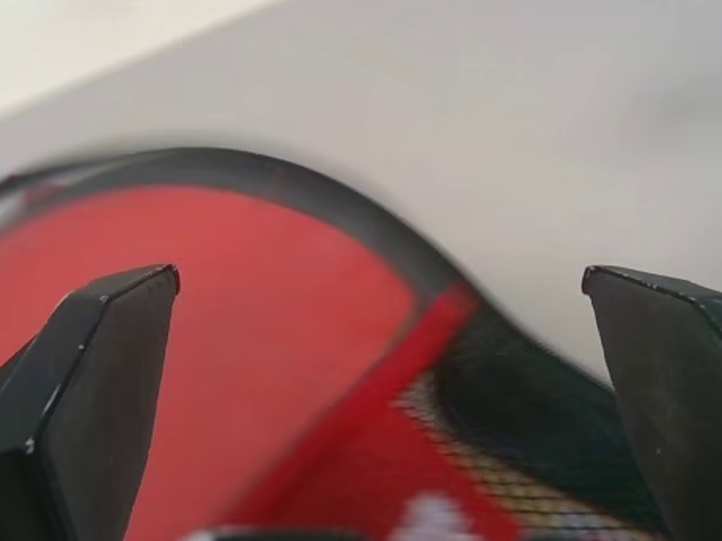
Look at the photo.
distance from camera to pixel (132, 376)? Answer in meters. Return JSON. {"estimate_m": 0.082}
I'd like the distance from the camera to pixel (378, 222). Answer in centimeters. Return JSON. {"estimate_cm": 26.1}
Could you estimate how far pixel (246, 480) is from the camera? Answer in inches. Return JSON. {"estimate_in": 6.7}
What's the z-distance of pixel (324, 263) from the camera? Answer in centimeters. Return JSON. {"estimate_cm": 23.4}
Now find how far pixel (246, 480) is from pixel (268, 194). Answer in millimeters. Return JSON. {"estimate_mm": 131}
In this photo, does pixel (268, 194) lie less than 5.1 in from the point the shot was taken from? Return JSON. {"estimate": false}
